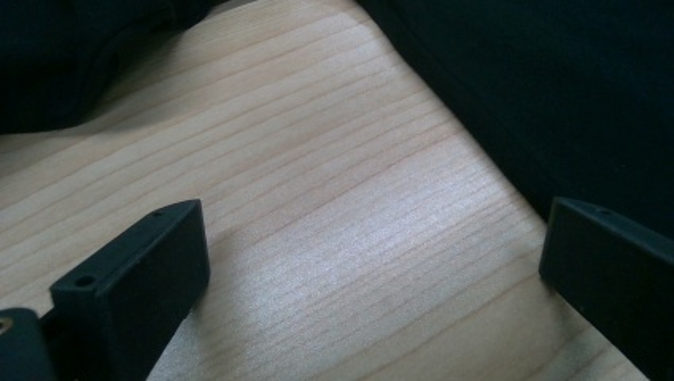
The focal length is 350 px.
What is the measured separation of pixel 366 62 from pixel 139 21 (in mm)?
81

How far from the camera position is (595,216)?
0.235 feet

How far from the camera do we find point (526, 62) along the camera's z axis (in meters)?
0.129

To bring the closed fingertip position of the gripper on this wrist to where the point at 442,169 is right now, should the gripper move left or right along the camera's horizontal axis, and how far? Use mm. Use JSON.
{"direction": "right", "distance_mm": 24}

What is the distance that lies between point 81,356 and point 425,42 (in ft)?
0.452

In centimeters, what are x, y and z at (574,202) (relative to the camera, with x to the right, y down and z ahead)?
(5.4, 0.3, 7.8)

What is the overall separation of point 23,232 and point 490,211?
0.466 ft

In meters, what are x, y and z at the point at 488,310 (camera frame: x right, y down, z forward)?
(0.041, 0.032, 0.092)

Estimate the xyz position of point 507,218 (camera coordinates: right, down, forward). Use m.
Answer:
(0.052, 0.008, 0.104)

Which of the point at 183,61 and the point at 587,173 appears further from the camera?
the point at 183,61

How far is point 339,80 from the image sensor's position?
12.9 centimetres

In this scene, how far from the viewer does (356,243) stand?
0.332 ft

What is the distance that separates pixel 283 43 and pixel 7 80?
92 mm

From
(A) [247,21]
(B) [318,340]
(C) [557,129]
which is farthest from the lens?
(A) [247,21]

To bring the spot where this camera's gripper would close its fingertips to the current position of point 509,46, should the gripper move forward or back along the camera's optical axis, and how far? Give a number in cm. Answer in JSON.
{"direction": "forward", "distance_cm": 1.9}

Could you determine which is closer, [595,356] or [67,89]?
[595,356]

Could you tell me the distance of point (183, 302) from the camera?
7.5 centimetres

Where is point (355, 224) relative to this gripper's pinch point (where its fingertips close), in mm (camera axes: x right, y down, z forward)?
(-4, 3, -10)

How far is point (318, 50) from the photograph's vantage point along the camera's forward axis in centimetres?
13.6

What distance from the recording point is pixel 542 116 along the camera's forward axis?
118 mm

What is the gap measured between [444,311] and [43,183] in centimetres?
13.0

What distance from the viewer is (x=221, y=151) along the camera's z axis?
0.116 metres

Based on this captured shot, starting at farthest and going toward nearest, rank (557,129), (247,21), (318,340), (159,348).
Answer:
(247,21) > (557,129) > (318,340) > (159,348)

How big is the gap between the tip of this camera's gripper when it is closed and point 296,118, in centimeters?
4.1

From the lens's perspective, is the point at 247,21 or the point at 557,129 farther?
the point at 247,21

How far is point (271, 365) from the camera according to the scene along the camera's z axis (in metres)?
0.087
